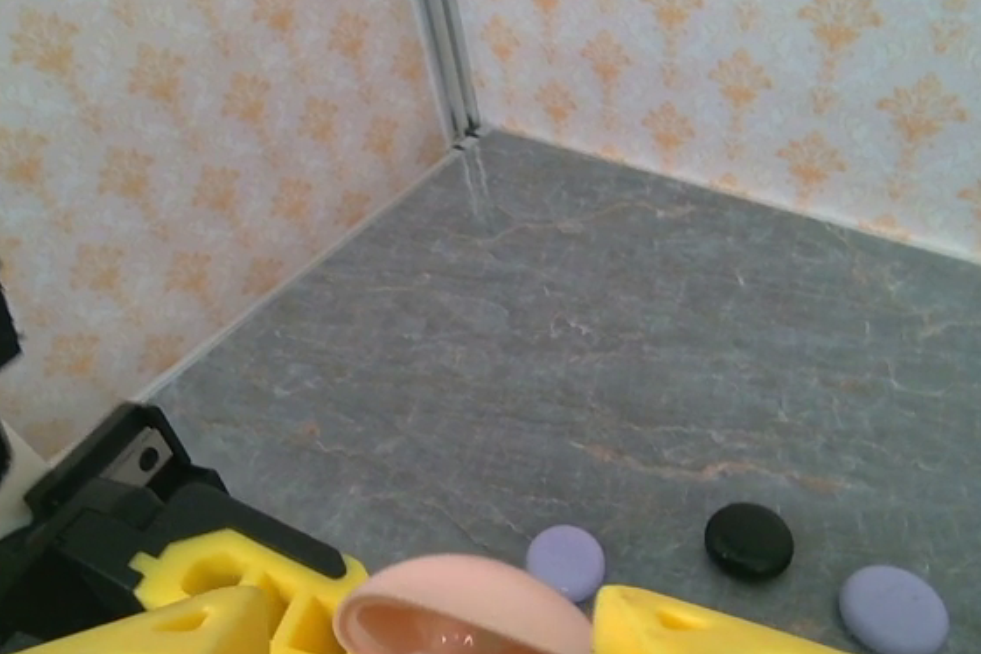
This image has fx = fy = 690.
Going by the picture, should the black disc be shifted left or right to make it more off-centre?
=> right
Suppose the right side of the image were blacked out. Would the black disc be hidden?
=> yes
